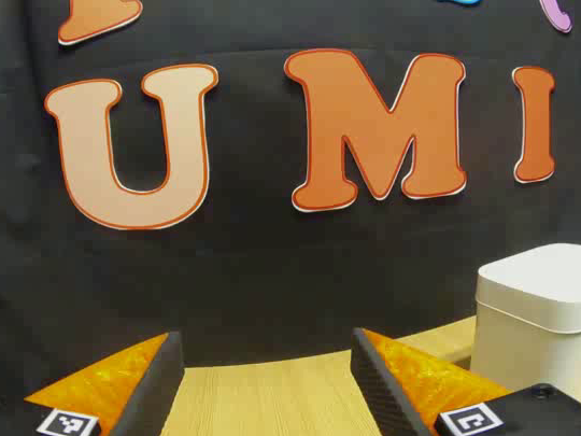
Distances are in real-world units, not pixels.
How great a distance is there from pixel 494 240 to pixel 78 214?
0.82 meters

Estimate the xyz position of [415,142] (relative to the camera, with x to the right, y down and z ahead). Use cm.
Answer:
(23.0, -15.0, 58.2)

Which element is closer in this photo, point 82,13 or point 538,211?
point 82,13

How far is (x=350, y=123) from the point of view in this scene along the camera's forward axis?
1.840ft

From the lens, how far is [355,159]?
22.85 inches

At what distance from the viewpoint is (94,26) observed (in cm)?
46.2

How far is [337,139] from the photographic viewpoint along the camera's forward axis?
22.26 inches

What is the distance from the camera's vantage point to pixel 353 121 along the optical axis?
0.56m

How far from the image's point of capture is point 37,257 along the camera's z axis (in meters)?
0.54

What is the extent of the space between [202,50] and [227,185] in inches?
10.66

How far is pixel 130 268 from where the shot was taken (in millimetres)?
575

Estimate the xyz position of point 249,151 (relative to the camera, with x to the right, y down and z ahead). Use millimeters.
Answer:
(-68, -125, 557)

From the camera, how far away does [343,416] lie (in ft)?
1.75

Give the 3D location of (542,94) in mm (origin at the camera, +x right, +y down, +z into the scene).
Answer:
(604, -307, 600)

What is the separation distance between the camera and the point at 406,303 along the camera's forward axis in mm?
655

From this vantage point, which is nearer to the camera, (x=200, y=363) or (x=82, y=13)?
(x=82, y=13)

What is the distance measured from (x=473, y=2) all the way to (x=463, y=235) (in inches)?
22.77

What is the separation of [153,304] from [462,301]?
0.63 m

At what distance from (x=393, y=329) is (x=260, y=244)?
354 mm

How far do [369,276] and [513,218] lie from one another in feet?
1.17
